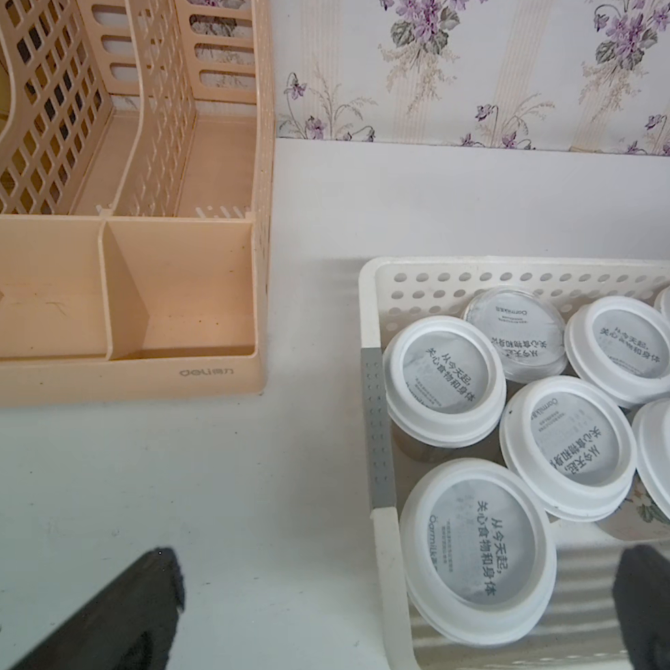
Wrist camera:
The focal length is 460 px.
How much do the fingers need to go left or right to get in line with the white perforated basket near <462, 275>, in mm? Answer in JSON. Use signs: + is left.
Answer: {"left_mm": -41}
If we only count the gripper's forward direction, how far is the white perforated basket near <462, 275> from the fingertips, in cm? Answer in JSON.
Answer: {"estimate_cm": 22.1}
